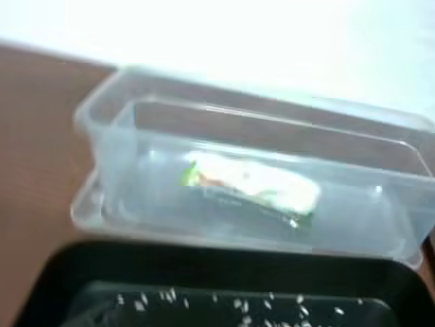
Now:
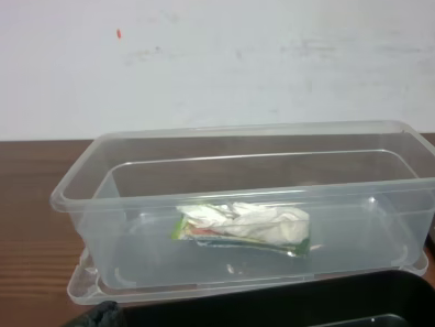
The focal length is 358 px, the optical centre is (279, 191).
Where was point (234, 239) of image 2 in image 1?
[241, 197]
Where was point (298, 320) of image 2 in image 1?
[289, 287]
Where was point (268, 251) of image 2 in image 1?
[271, 216]
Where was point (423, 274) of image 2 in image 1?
[417, 270]
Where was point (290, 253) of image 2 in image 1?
[293, 223]
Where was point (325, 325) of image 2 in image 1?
[315, 297]
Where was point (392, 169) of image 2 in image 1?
[407, 163]
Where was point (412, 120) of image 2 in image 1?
[431, 120]
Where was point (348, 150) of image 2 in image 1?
[369, 135]
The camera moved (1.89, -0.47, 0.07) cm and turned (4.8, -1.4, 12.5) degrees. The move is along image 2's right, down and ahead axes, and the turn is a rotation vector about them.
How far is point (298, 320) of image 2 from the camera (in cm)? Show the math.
Same point in image 1: (289, 287)
Lens distortion: small
Without the rotation = (289, 287) rotated by (-4.8, 1.4, -12.5) degrees = (323, 314)
Disparity in x = 323 − 298 = 25 px
Pixels from centre = 323 − 279 = 44 px
Depth = (focal length × move right − pixels from centre × move ahead) / disparity = (358 × 1.89 − 44 × 0.07) / 25 = (676.62 − 3.08) / 25 = 673.54 / 25 = 26.9 cm
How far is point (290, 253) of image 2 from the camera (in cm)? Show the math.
Same point in image 1: (293, 223)
Lens distortion: small
Without the rotation = (293, 223) rotated by (-4.8, 1.4, -12.5) degrees = (312, 249)
Disparity in x = 312 − 290 = 22 px
Pixels from centre = 312 − 279 = 33 px
Depth = (focal length × move right − pixels from centre × move ahead) / disparity = (358 × 1.89 − 33 × 0.07) / 22 = (676.62 − 2.31) / 22 = 674.31 / 22 = 30.7 cm
